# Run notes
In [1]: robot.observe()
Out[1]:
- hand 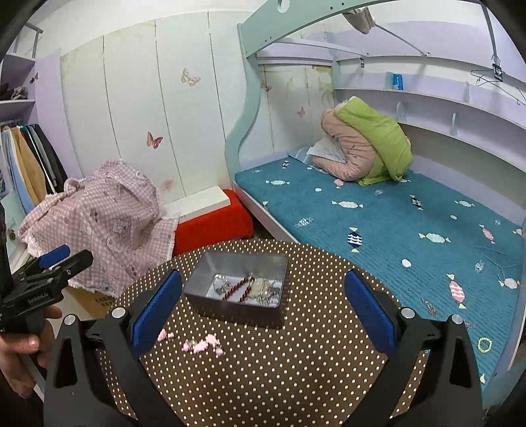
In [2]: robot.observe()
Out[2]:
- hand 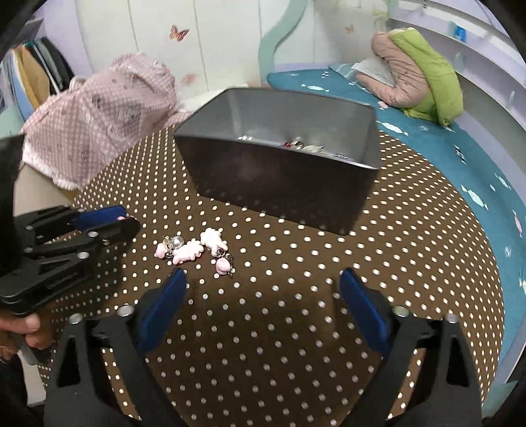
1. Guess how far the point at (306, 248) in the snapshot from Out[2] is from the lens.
Around 5.7 inches.
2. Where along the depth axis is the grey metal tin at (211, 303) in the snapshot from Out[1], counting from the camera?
Around 10.2 inches.
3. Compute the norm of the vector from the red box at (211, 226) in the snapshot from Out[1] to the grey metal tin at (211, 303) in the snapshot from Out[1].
Around 42.8 inches.
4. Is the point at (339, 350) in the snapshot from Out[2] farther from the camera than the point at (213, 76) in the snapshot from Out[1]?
No.
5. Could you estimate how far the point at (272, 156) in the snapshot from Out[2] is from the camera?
Around 4.5 inches.
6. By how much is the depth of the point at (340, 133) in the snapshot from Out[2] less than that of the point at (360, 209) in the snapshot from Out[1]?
31.3 inches.
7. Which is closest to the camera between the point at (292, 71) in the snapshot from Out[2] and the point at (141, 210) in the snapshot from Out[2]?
The point at (141, 210) in the snapshot from Out[2].
